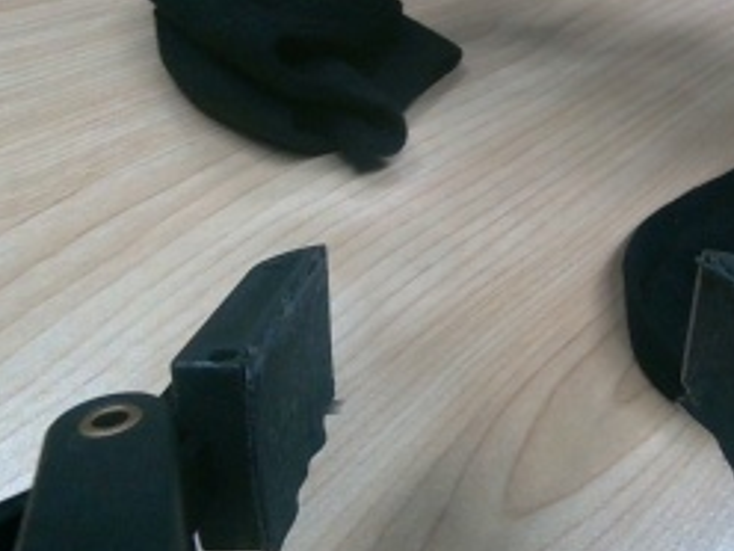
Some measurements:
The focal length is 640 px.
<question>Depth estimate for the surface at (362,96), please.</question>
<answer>around 17.9 cm</answer>
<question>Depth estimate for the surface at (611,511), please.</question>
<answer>around 12.9 cm</answer>
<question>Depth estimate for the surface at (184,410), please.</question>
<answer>around 7.2 cm</answer>
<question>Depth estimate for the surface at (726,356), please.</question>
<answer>around 8.4 cm</answer>
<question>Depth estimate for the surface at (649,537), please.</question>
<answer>around 12.6 cm</answer>
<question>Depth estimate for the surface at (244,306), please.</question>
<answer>around 8.5 cm</answer>
